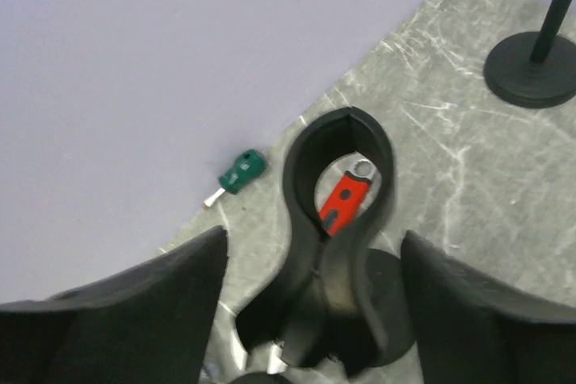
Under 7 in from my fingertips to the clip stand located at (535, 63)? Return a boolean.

False

